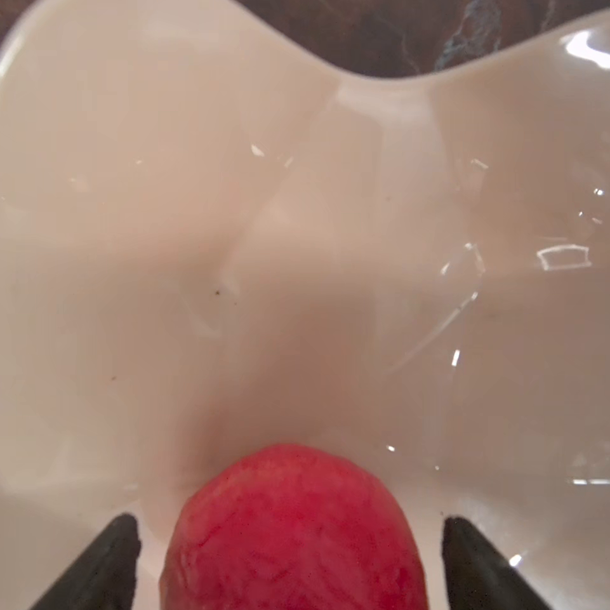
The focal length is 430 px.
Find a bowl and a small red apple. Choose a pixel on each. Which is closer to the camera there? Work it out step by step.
Bowl: at (450, 277), depth ≈ 10.2 cm
Small red apple: at (294, 586), depth ≈ 7.2 cm
Depths: 7.2 < 10.2
Closer to the camera: small red apple
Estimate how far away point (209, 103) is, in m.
0.07
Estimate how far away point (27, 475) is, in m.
0.10
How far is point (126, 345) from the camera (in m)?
0.10
